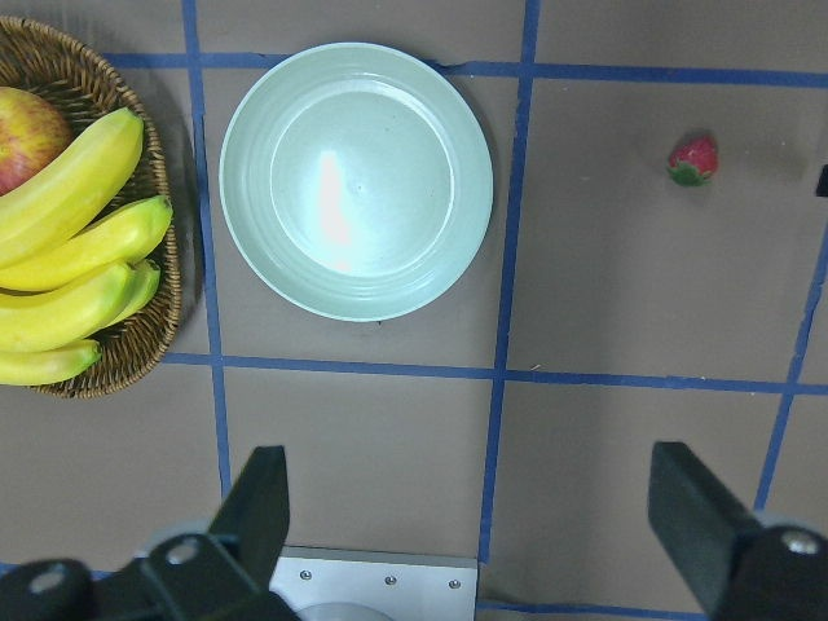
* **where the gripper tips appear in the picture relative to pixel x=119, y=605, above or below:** above
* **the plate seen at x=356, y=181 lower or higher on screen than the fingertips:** higher
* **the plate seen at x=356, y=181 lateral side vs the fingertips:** left
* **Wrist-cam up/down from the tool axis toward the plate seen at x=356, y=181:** up
